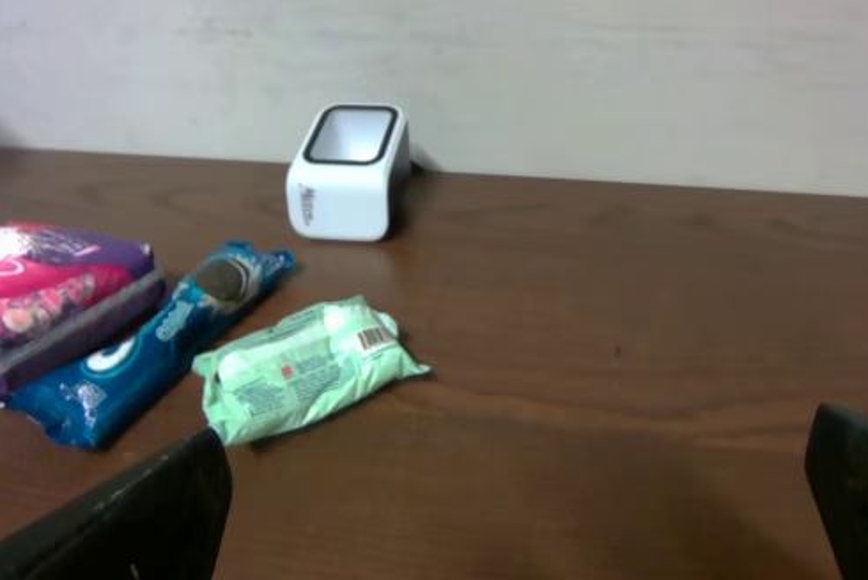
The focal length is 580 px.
A scanner reads this picture one horizontal line at a time, beginning with the top line. Which of the white scanner or the blue packet near column 89, row 399 does it reach first?
the white scanner
If a tag for the gripper must sit beside it facing the white scanner, should it go on the gripper's left or right side?
left
Suppose something hits the white scanner on the side next to the blue packet near column 89, row 399. Does the white scanner move left or right in the image?
right
Reading the photo right to left like a line of Arabic text, do you come to the blue packet near column 89, row 399 after or before the photo's centre?
after
Raising the minimum range of a depth filter until one of the blue packet near column 89, row 399 or the white scanner is dropped, which goes first?
the blue packet
Compared with the white scanner, does the blue packet near column 89, row 399 need the focus ring turned more toward infinity?
no
